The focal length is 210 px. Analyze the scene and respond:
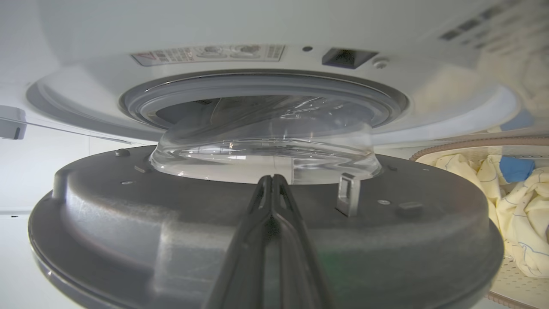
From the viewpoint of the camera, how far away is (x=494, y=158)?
34.3 centimetres

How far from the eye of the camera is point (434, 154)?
0.401 m
